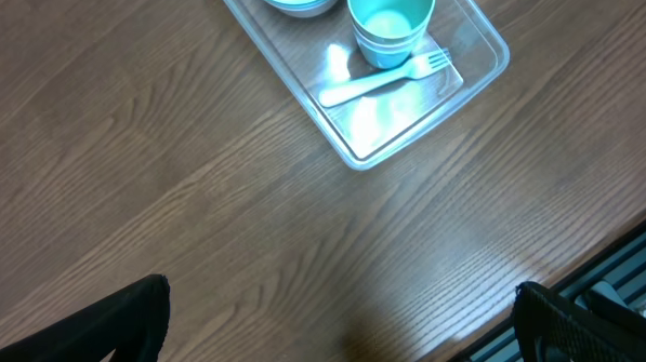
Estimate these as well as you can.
> How close are the fingertips to the container seen at (369, 128), distance-wise? Roughly is fine.
It measures 341 mm.
